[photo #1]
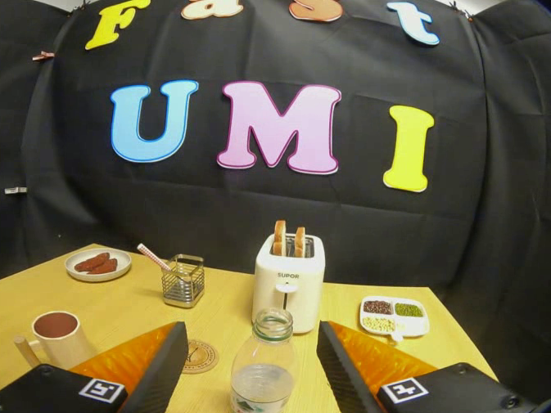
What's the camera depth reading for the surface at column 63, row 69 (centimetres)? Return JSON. {"result_cm": 77.0}
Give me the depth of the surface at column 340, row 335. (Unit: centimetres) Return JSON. {"result_cm": 12.0}
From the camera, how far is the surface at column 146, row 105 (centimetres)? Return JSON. {"result_cm": 77.1}
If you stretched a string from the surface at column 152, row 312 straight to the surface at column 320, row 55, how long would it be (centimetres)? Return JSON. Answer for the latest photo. {"result_cm": 93.3}
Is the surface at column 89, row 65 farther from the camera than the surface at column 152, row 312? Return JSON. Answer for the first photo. {"result": true}
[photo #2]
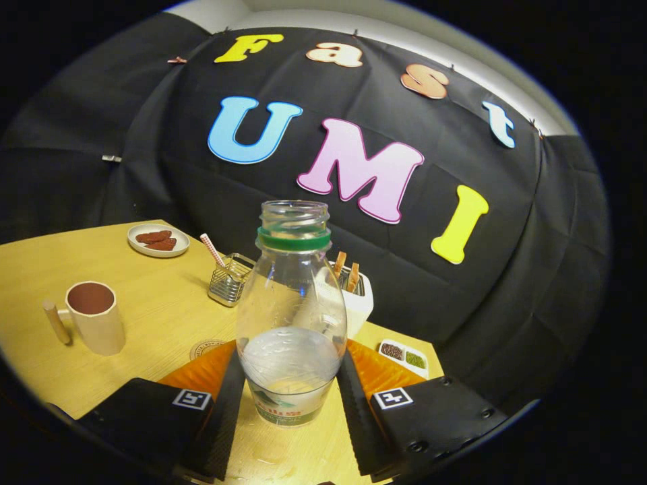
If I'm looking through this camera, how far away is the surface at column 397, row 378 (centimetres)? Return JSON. {"result_cm": 8.5}
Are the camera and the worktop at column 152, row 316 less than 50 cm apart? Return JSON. {"result": true}
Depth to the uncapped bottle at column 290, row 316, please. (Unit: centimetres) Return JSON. {"result_cm": 8.9}
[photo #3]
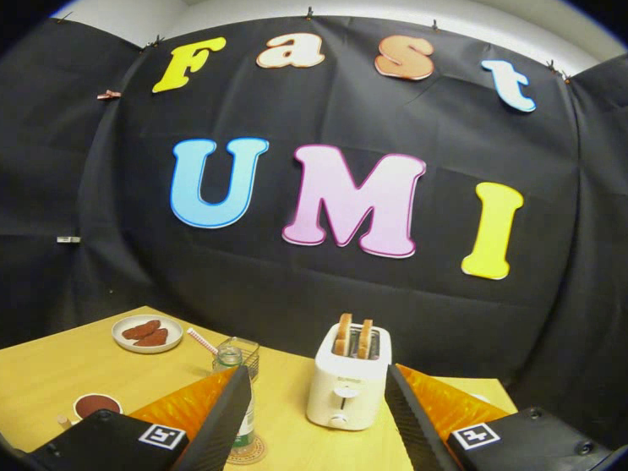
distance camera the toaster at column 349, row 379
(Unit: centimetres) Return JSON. {"result_cm": 35.3}
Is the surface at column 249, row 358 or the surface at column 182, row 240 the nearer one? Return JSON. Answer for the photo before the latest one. {"result": "surface at column 249, row 358"}
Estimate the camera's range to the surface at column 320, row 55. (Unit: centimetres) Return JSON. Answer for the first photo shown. {"result_cm": 71.6}
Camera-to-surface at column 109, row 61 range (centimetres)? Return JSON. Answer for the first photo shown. {"result_cm": 75.8}
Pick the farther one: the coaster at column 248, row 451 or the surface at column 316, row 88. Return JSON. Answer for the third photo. {"result": "surface at column 316, row 88"}
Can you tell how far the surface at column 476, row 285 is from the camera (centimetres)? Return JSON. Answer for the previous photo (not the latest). {"result_cm": 69.9}
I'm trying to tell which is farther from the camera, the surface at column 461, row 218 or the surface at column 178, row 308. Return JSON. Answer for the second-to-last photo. {"result": "surface at column 461, row 218"}
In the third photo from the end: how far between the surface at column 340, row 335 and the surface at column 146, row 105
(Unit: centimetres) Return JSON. {"result_cm": 92.7}
